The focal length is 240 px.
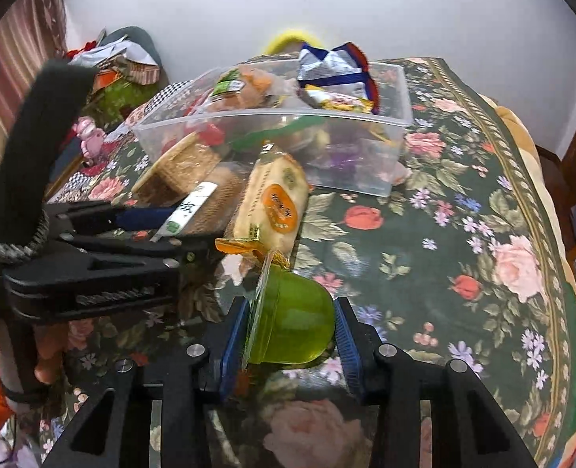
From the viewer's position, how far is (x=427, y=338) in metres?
0.112

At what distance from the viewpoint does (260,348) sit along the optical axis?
0.308 ft

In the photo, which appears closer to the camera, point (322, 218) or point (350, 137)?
point (350, 137)

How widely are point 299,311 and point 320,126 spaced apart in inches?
4.61

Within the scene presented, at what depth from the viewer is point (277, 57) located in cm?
54.8

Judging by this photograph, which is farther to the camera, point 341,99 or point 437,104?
point 437,104

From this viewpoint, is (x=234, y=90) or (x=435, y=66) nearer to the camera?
(x=234, y=90)

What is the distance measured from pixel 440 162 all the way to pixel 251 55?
4.705 feet

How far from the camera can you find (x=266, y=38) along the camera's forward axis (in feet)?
3.469

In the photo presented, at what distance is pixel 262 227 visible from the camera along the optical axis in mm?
136

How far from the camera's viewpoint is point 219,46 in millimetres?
1115

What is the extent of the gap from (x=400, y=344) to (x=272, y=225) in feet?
0.331

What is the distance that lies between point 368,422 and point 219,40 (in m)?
1.661

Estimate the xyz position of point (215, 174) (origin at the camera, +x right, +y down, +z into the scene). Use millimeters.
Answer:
(-55, -46, 178)

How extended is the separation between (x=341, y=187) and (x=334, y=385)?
14.4 centimetres

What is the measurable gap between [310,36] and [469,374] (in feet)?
4.893

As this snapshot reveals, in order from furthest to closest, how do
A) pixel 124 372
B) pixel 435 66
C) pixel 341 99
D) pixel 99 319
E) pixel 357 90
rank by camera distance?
pixel 435 66 → pixel 357 90 → pixel 341 99 → pixel 99 319 → pixel 124 372

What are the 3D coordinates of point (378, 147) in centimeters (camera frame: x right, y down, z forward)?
(6.0, -5.8, 14.9)

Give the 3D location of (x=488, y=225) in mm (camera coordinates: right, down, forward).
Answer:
(158, -9, 145)

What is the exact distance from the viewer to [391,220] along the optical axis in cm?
16.4

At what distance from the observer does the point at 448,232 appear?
0.149m

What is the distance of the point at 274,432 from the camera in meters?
0.081

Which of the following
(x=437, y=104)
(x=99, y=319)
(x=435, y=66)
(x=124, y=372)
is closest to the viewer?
(x=124, y=372)
